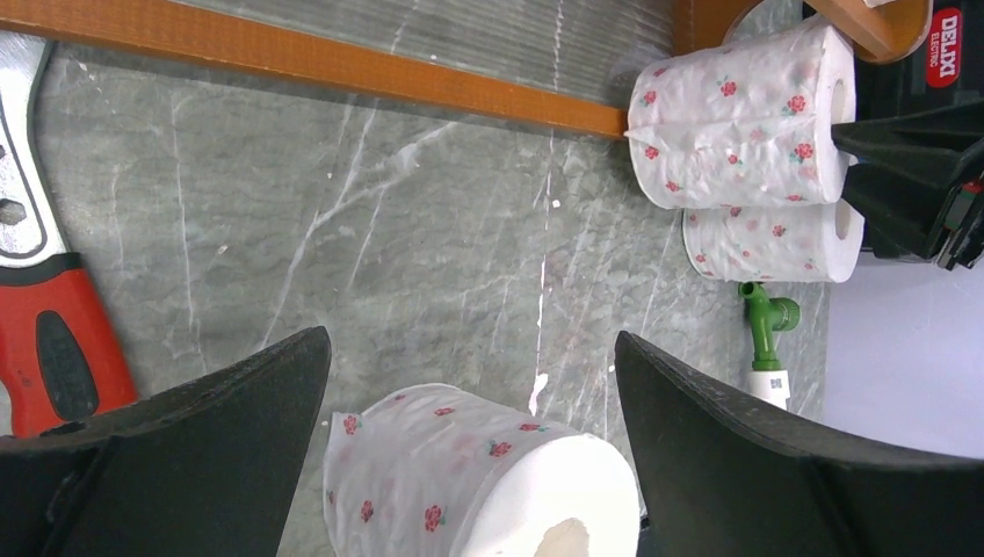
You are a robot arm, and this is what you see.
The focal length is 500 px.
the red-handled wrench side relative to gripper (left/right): left
